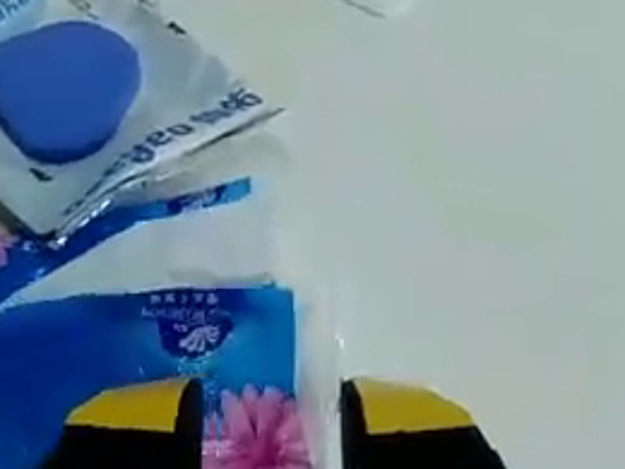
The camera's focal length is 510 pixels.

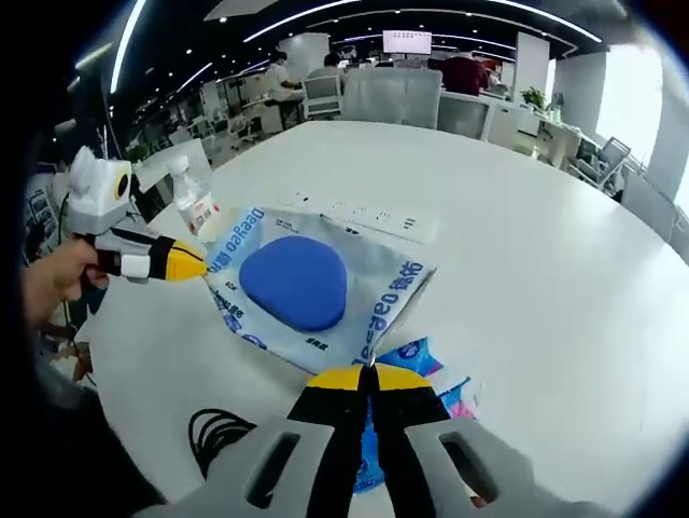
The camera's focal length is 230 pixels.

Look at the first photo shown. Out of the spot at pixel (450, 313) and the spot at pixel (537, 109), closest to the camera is the spot at pixel (450, 313).
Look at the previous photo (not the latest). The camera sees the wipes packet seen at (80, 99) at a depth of 21 cm.
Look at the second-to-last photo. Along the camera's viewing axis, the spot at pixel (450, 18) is 27 cm out.
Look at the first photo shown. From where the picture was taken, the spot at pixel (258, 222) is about 19 cm away.
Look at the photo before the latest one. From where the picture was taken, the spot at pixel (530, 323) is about 17 cm away.
